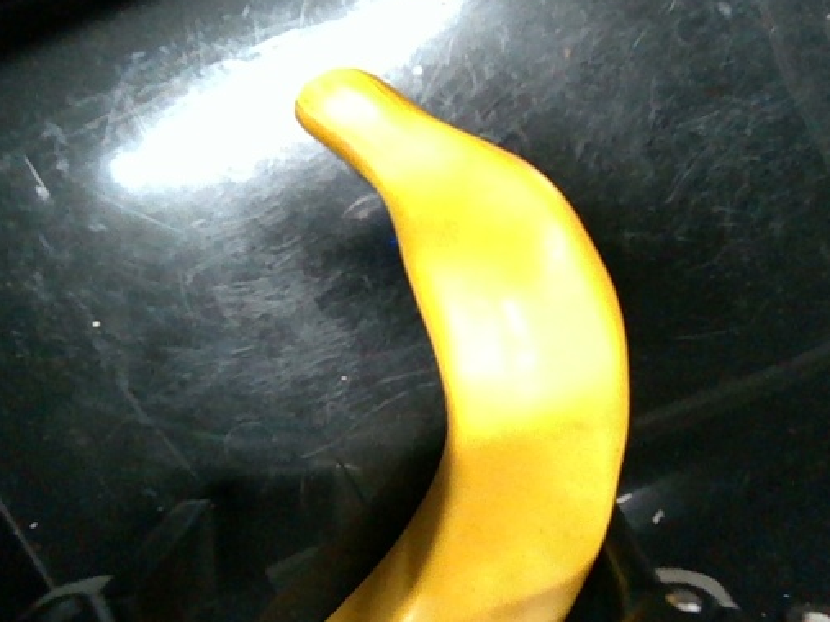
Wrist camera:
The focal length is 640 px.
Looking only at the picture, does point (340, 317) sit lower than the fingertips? no
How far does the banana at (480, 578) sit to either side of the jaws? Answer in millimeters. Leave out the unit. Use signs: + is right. +18
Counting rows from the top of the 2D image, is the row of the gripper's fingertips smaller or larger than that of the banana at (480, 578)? smaller
